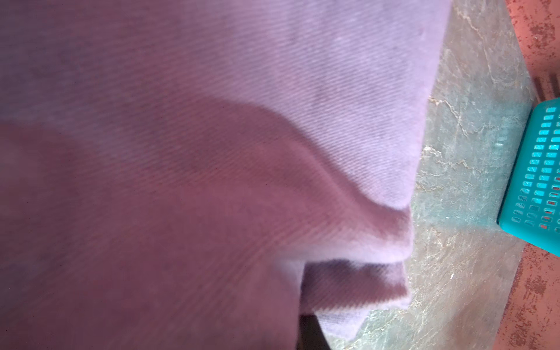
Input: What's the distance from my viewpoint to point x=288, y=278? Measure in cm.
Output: 7.0 centimeters.
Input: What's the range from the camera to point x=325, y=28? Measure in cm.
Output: 7.1 centimeters.
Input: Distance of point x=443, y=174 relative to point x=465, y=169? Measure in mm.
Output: 52 millimeters.
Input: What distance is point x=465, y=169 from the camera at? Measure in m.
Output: 0.220 meters.
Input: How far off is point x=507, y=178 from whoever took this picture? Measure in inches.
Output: 12.2 inches.
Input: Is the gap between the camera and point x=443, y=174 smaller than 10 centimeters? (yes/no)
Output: No.
